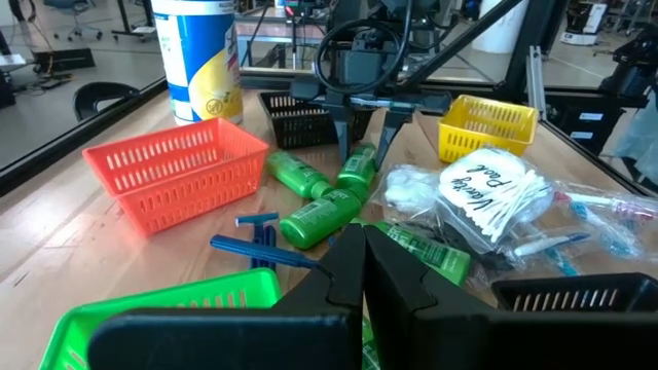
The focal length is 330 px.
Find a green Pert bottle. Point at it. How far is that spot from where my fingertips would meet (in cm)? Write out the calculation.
Where the fingertips would meet: pixel (362, 246), depth ≈ 11.0 cm
Green Pert bottle: pixel (442, 257), depth ≈ 26.3 cm
Ahead = object depth − fingertip depth = 26.3 − 11.0 = 15.3 cm
Right of the fingertips ≈ 7.8 cm
Down from the fingertips ≈ 3.6 cm
Total distance = √(ahead² + right² + down²) = √(15.3² + 7.8² + 3.6²) = 17.5 cm
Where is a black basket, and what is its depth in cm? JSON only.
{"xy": [300, 121], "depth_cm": 45.2}
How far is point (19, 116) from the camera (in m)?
2.805
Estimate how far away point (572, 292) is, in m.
0.218
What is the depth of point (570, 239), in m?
0.307
